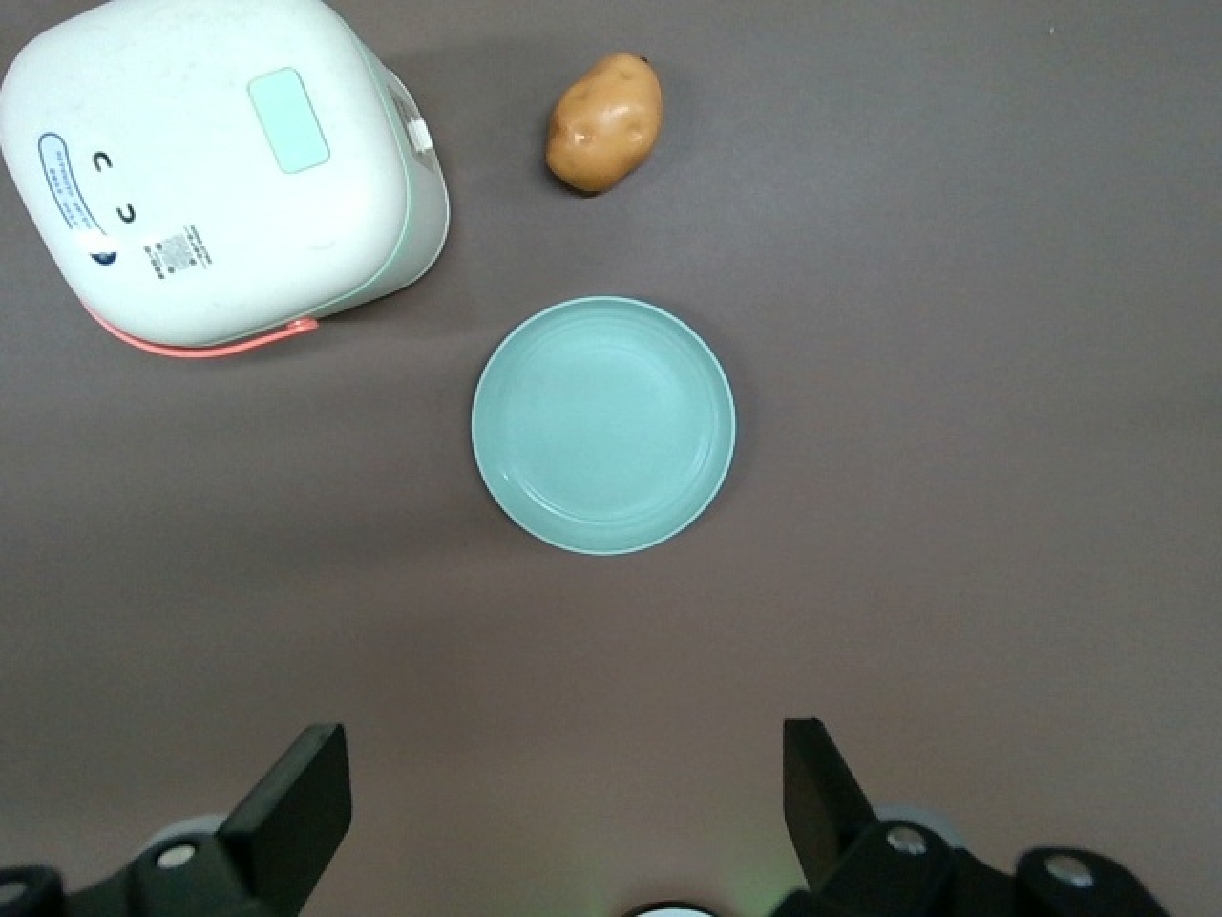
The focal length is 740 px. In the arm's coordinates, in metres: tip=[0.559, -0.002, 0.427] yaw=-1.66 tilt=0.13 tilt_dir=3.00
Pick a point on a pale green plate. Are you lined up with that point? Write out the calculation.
Pale green plate: pixel (606, 423)
Where the gripper would land: (611, 390)
Offset right in the picture ≈ -0.005 m
Offset up in the picture ≈ -0.026 m
Picture right, in the arm's axes = (cos(yaw), sin(yaw)) = (cos(-1.66), sin(-1.66)) = (-0.089, -0.996)
Picture up, in the arm's axes = (-sin(yaw), cos(yaw)) = (0.996, -0.089)
Move = offset right × picture right + offset up × picture up = -0.005 × (-0.089, -0.996) + (-0.026) × (0.996, -0.089) = (-0.025, 0.007) m
Goal = tip + move = (0.559, -0.002) + (-0.025, 0.007) = (0.534, 0.005) m
Length of the move = √((-0.025)² + 0.007²) = 0.026 m
Lined up (within 0.02 m)? 0.026 ≥ 0.02, so no
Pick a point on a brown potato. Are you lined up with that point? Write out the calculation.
Brown potato: pixel (606, 125)
Where the gripper would land: (611, 390)
Offset right in the picture ≈ 0.002 m
Offset up in the picture ≈ 0.180 m
Picture right, in the arm's axes = (cos(yaw), sin(yaw)) = (cos(-1.66), sin(-1.66)) = (-0.089, -0.996)
Picture up, in the arm's axes = (-sin(yaw), cos(yaw)) = (0.996, -0.089)
Move = offset right × picture right + offset up × picture up = 0.002 × (-0.089, -0.996) + 0.180 × (0.996, -0.089) = (0.179, -0.018) m
Goal = tip + move = (0.559, -0.002) + (0.179, -0.018) = (0.738, -0.020) m
Length of the move = √(0.179² + (-0.018)²) = 0.180 m
Lined up (within 0.02 m)? 0.180 ≥ 0.02, so no
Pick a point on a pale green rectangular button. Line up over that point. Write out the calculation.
Pale green rectangular button: pixel (293, 117)
Where the gripper would land: (611, 390)
Offset right in the picture ≈ -0.145 m
Offset up in the picture ≈ 0.165 m
Picture right, in the arm's axes = (cos(yaw), sin(yaw)) = (cos(-1.66), sin(-1.66)) = (-0.089, -0.996)
Picture up, in the arm's axes = (-sin(yaw), cos(yaw)) = (0.996, -0.089)
Move = offset right × picture right + offset up × picture up = -0.145 × (-0.089, -0.996) + 0.165 × (0.996, -0.089) = (0.177, 0.130) m
Goal = tip + move = (0.559, -0.002) + (0.177, 0.130) = (0.736, 0.128) m
Length of the move = √(0.177² + 0.130²) = 0.220 m
Lined up already (within 0.02 m)? 0.220 ≥ 0.02, so no
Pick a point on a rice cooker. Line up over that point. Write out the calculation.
Rice cooker: pixel (220, 165)
Where the gripper would land: (611, 390)
Offset right in the picture ≈ -0.184 m
Offset up in the picture ≈ 0.144 m
Picture right, in the arm's axes = (cos(yaw), sin(yaw)) = (cos(-1.66), sin(-1.66)) = (-0.089, -0.996)
Picture up, in the arm's axes = (-sin(yaw), cos(yaw)) = (0.996, -0.089)
Move = offset right × picture right + offset up × picture up = -0.184 × (-0.089, -0.996) + 0.144 × (0.996, -0.089) = (0.160, 0.170) m
Goal = tip + move = (0.559, -0.002) + (0.160, 0.170) = (0.719, 0.168) m
Length of the move = √(0.160² + 0.170²) = 0.233 m
Lined up already (within 0.02 m)? 0.233 ≥ 0.02, so no
